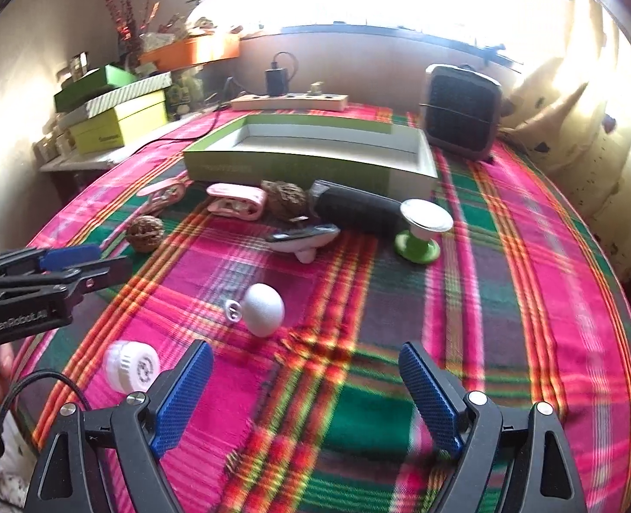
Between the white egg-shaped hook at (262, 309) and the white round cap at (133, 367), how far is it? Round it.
roughly 7cm
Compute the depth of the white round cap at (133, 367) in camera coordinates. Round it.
9cm.
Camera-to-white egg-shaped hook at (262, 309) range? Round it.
The depth is 12cm.
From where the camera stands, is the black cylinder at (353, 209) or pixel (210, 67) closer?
The black cylinder at (353, 209), I think.
